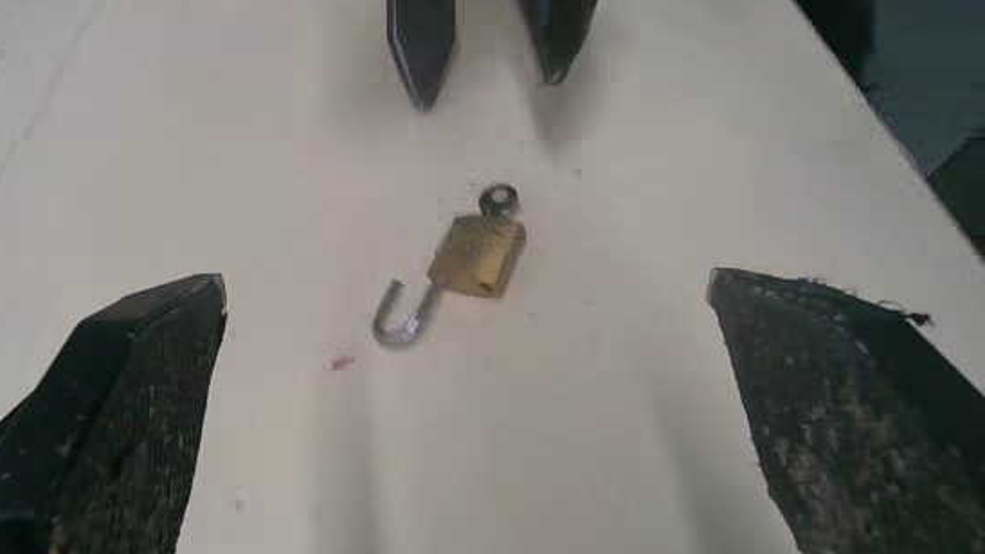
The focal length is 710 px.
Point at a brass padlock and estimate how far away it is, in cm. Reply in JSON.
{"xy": [474, 261], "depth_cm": 21.4}
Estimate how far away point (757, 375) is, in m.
0.088
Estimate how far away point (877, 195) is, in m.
0.183
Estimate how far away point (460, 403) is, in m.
0.191
